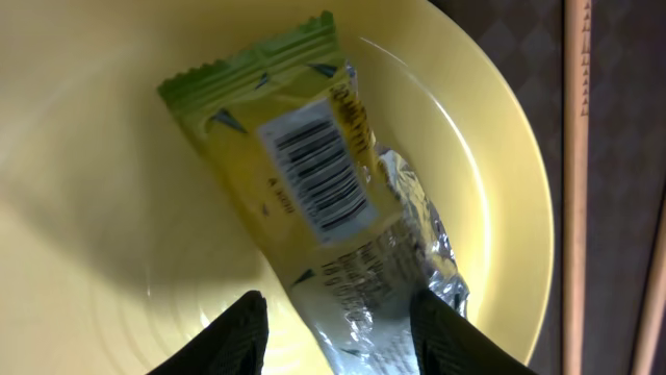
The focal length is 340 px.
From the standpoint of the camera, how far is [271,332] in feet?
0.366

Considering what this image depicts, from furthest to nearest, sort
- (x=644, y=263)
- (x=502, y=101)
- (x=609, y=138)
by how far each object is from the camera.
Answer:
(x=644, y=263)
(x=609, y=138)
(x=502, y=101)

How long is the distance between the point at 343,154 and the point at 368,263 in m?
0.027

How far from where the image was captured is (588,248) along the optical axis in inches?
5.81

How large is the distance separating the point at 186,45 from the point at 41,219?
58 mm

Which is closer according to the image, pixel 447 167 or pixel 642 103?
pixel 447 167

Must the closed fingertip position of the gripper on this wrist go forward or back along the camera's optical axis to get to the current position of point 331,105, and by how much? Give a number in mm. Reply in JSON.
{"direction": "back", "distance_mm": 24}

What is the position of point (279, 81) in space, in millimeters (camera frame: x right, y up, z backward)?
(-11, 22, -68)

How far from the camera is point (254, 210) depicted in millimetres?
78

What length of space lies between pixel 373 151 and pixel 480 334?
4.4cm

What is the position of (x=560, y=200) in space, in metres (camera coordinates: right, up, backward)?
(0.092, -0.005, -0.137)

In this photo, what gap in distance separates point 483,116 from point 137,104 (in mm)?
99

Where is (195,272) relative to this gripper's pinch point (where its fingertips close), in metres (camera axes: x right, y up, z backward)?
(-0.041, 0.009, -0.006)

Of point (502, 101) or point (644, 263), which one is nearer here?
point (502, 101)

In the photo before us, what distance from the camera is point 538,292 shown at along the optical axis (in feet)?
0.385

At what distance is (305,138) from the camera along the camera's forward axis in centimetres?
7.2

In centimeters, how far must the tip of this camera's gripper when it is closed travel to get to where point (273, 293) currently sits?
2.4

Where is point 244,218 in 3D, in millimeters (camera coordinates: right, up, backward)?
(-22, -7, -81)

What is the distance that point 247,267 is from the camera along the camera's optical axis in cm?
10.5

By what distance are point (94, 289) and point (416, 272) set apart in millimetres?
90

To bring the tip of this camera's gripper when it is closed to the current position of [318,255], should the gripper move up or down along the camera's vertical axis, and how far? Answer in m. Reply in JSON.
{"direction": "up", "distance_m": 0.018}

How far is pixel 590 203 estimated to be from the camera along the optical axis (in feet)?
0.467

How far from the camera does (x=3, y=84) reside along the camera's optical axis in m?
0.077

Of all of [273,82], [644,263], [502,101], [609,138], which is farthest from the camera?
[644,263]

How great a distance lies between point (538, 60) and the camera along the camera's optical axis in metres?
0.122

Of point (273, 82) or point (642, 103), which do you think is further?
point (642, 103)
